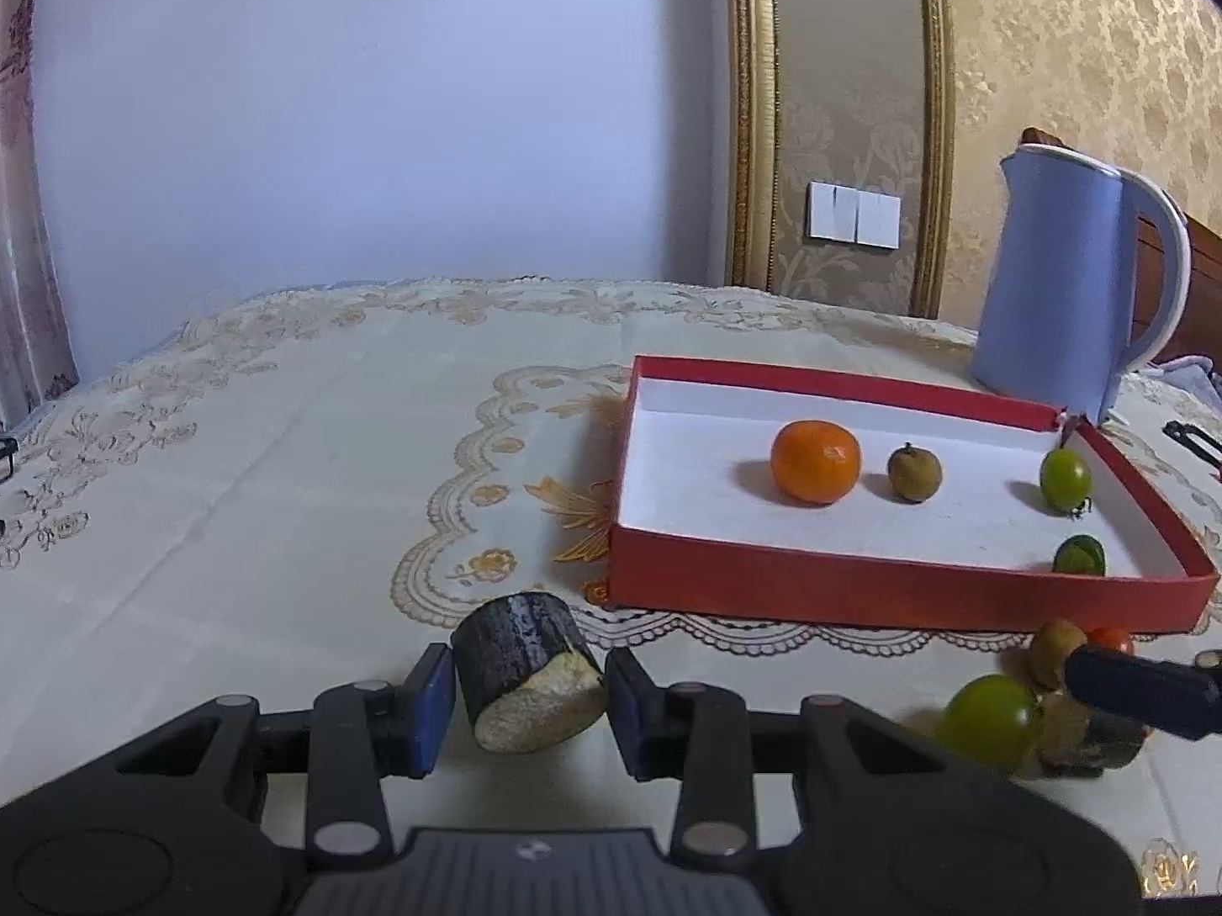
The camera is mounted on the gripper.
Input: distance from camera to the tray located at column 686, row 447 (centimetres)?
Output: About 33.0 cm.
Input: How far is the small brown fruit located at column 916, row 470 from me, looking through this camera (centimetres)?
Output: Roughly 26.5 cm.
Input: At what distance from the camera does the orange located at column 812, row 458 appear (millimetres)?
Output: Depth: 265 mm.
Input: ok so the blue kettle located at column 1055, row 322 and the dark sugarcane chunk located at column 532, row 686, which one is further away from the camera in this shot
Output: Probably the blue kettle.
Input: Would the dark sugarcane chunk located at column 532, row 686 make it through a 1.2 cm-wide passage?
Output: no
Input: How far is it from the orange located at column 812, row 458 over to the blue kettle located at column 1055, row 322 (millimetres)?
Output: Looks like 339 mm.
